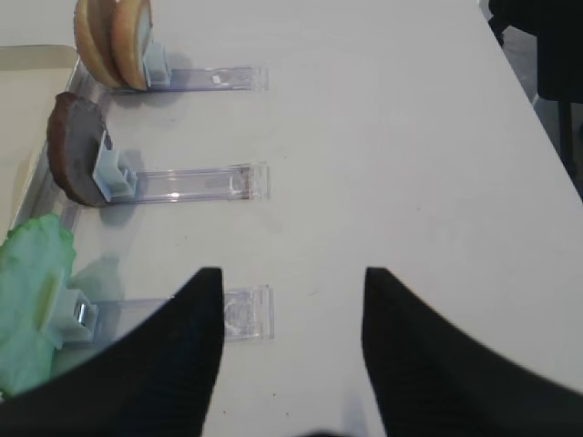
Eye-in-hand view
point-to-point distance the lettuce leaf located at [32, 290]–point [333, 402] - 188 mm.
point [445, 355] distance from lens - 76 mm.
